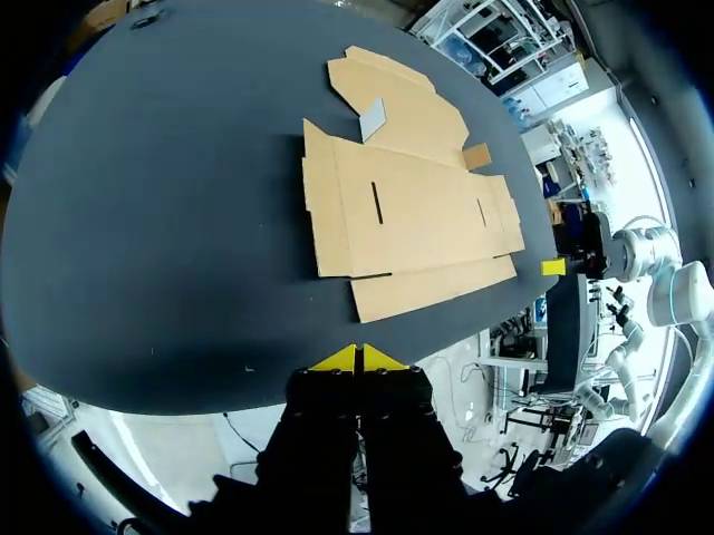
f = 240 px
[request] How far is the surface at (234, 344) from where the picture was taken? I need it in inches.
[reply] 5.6
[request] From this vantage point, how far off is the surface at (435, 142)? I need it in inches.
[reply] 11.4
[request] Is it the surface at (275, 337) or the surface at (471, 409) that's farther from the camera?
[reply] surface at (471, 409)
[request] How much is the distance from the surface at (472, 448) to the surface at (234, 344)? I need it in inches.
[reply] 84.5
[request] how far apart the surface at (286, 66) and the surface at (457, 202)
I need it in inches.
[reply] 10.9
